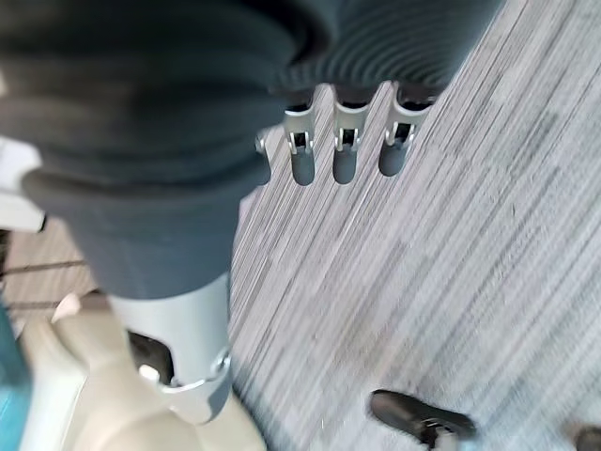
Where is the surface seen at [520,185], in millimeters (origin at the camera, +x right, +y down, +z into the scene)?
(403, -95, 515)

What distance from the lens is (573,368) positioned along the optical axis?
0.448 m

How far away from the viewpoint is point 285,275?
2.774ft

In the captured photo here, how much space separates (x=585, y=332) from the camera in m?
0.444

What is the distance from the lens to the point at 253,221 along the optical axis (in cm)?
97.0

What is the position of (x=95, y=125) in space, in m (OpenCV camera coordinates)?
(-0.028, -0.017, 0.044)

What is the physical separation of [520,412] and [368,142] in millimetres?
596

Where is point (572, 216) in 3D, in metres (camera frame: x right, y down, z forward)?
(0.449, -0.038, 0.467)

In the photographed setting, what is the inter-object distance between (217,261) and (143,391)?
0.865 metres

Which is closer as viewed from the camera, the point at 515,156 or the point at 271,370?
the point at 515,156

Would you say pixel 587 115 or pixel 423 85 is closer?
pixel 423 85

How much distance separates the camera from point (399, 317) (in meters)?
0.623

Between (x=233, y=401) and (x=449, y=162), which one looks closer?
(x=449, y=162)

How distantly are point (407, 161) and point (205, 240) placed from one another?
67.3 centimetres

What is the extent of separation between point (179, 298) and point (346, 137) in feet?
0.439

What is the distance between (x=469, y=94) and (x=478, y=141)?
0.333 ft

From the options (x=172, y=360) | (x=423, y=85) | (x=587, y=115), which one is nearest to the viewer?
(x=172, y=360)

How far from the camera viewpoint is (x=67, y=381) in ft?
2.448

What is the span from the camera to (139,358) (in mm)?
70

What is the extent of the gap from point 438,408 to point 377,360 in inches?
5.29

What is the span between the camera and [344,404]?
0.682 meters

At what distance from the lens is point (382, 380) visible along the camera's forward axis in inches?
24.89

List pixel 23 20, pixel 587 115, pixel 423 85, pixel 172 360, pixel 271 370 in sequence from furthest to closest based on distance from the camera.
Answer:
1. pixel 271 370
2. pixel 587 115
3. pixel 423 85
4. pixel 172 360
5. pixel 23 20
